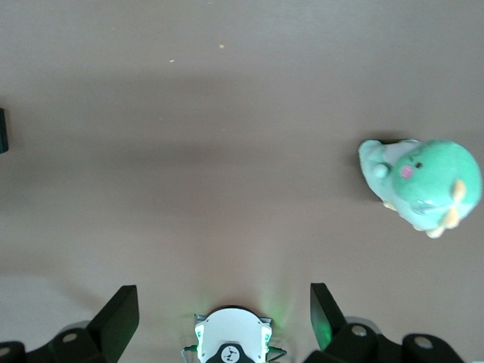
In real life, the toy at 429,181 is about 0.18 m long.
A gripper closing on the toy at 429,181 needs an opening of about 0.12 m.
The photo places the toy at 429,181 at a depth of 0.37 m.
